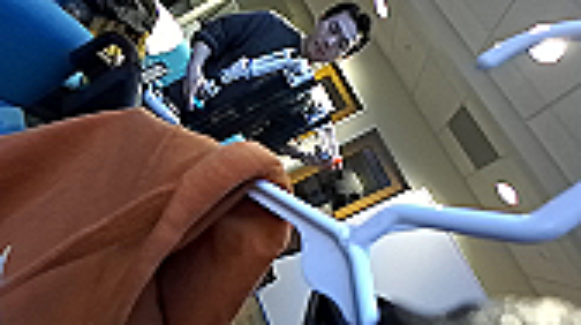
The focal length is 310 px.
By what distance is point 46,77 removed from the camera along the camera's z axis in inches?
34.10

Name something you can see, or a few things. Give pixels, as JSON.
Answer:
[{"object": "hanger", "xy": [347, 250]}, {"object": "orange garment", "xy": [112, 226]}]
